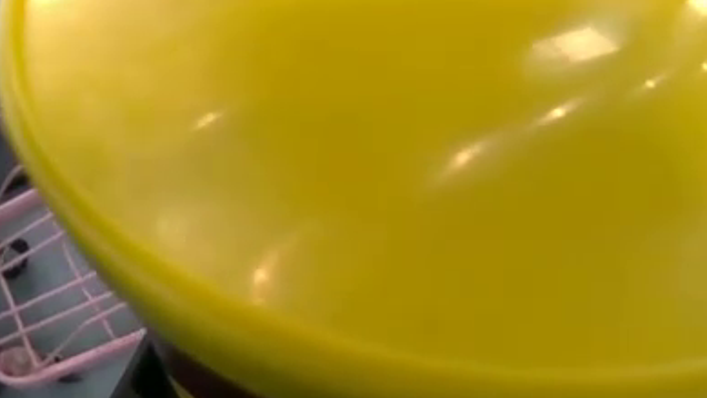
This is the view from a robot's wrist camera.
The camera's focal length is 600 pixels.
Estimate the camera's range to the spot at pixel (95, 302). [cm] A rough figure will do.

I'd estimate 90 cm.

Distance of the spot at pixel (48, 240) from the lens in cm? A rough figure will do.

It's roughly 95 cm from the lens.

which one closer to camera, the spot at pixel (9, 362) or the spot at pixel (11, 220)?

It looks like the spot at pixel (9, 362) is nearer.

